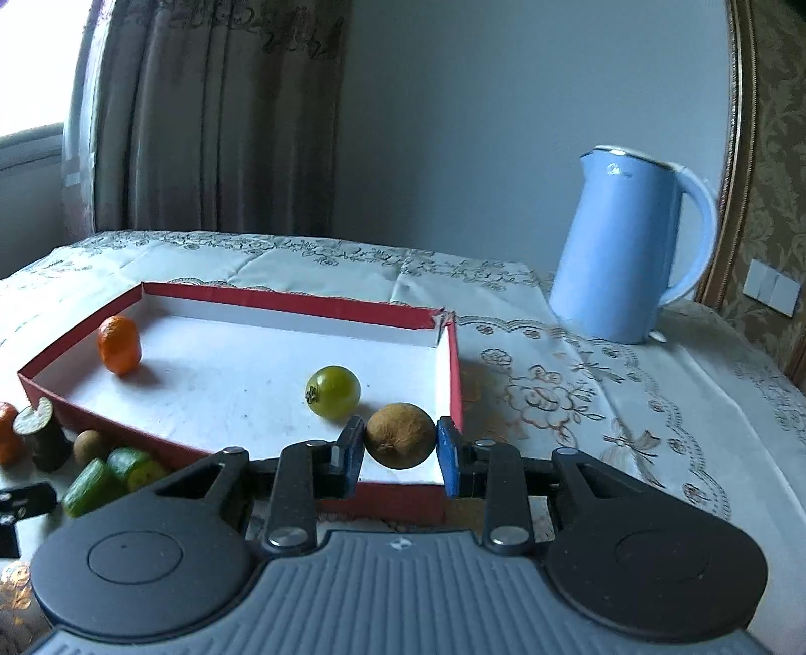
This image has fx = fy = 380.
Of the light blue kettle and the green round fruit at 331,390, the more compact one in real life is the green round fruit.
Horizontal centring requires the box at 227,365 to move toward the right.
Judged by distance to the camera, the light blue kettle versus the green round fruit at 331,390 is farther.
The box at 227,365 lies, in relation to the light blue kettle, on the left side of it in the image.
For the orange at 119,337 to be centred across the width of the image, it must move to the right.
